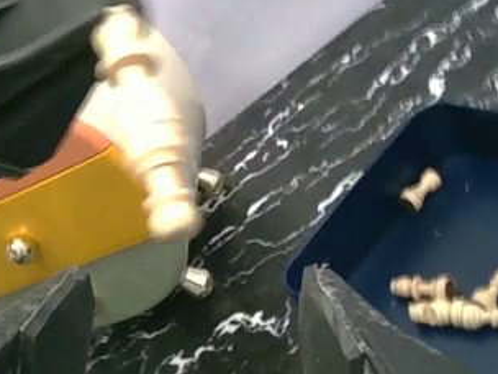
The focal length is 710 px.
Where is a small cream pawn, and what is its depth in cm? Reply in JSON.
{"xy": [418, 289], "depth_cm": 46.8}
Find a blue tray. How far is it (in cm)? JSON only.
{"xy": [480, 232], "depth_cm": 48.6}
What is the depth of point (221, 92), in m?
0.772
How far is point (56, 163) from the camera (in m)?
0.481
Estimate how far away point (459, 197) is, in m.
0.518
